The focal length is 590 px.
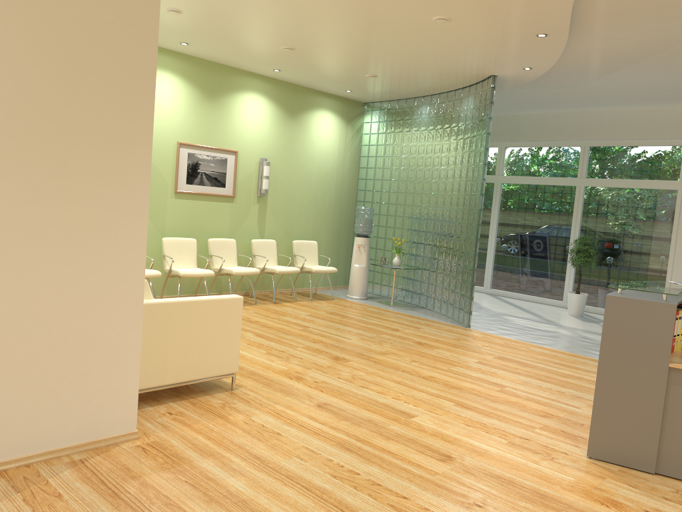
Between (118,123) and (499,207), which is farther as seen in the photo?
(499,207)

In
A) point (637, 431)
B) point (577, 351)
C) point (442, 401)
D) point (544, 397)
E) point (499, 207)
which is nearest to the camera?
point (637, 431)

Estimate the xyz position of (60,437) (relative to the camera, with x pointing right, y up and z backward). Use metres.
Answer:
(-1.54, -1.00, -3.25)

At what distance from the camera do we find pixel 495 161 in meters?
11.7

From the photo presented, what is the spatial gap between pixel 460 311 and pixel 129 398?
5.59 meters

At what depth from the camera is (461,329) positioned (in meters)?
7.84

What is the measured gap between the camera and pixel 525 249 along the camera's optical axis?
11269 mm

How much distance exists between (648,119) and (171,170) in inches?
297

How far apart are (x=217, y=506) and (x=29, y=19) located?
2.55m

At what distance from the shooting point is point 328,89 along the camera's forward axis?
9594 mm

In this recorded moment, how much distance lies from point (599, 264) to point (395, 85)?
4.79 m

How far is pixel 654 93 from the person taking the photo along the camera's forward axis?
8.57 meters

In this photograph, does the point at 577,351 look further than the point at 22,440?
Yes

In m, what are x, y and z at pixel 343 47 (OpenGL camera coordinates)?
(0.03, 2.46, -6.97)

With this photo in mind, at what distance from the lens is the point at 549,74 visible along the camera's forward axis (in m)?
8.00

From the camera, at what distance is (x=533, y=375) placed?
19.1 ft

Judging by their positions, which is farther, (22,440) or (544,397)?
(544,397)

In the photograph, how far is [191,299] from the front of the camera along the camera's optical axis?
13.9ft

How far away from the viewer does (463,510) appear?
9.96 feet

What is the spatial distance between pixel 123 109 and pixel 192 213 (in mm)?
5132

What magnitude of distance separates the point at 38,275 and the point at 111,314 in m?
0.46

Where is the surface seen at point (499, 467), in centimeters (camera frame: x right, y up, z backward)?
(97, -129, -360)

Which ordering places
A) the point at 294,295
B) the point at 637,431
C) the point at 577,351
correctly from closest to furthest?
the point at 637,431
the point at 577,351
the point at 294,295
